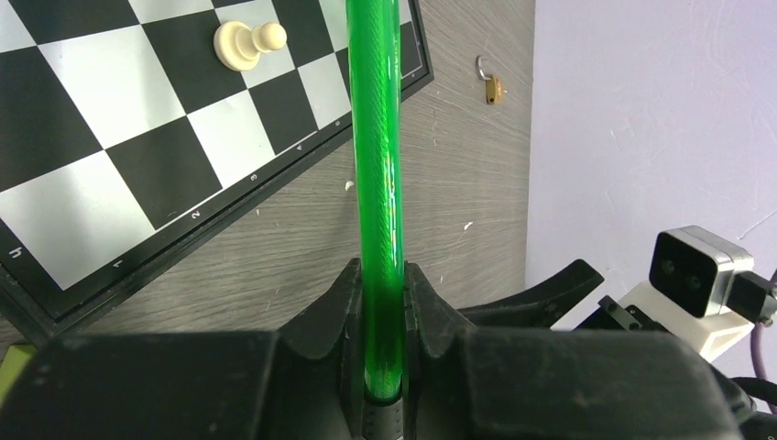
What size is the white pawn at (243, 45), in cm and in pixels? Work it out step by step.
Real size ≈ 3.0 cm
Edge pixels: (214, 45), (282, 47)
Apparent size = sqrt((282 - 214)^2 + (47 - 45)^2) = 68 px
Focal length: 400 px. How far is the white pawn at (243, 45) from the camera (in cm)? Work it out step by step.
Depth = focal length * real size / apparent size = 400 * 3.0 / 68 = 17.6 cm
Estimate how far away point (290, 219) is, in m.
0.244
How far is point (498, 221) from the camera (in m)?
0.582
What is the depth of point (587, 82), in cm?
68.1
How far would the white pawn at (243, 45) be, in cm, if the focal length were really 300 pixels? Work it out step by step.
Depth = focal length * real size / apparent size = 300 * 3.0 / 68 = 13.2 cm
